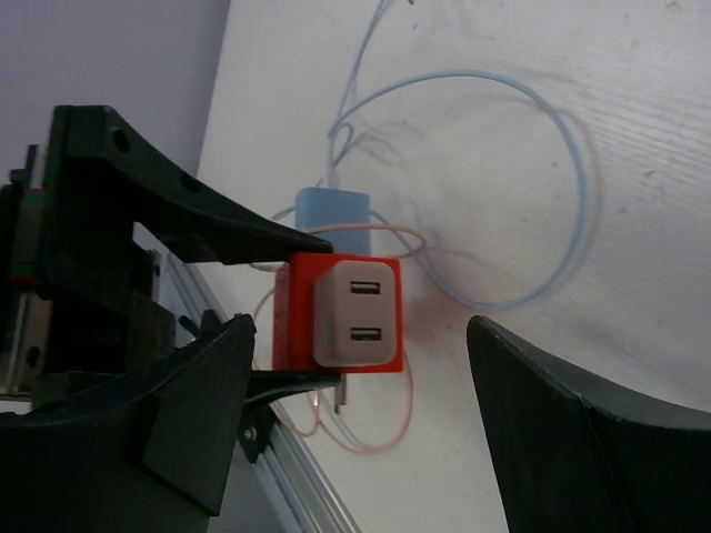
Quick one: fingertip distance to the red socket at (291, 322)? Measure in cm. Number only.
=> 6.2
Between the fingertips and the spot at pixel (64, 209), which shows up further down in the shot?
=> the fingertips
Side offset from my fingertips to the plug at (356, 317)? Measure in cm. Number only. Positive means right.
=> -0.2
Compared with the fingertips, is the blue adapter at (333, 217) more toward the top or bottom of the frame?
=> top
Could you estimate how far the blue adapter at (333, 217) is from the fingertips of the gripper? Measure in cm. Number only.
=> 10.6
